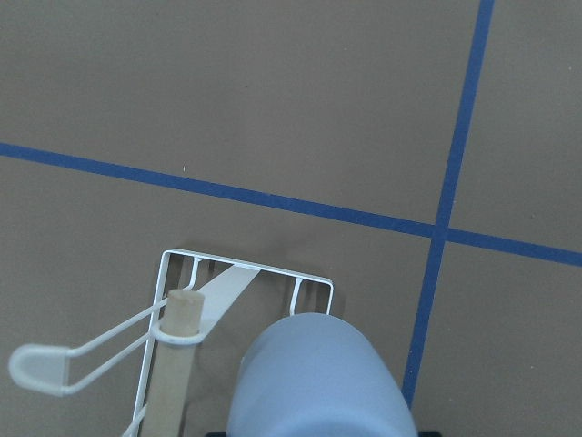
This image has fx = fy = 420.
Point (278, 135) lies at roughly 32.3 cm from the camera.
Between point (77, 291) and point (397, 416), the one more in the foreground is point (397, 416).
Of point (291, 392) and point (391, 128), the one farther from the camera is point (391, 128).
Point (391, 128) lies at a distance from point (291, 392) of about 23.6 cm.
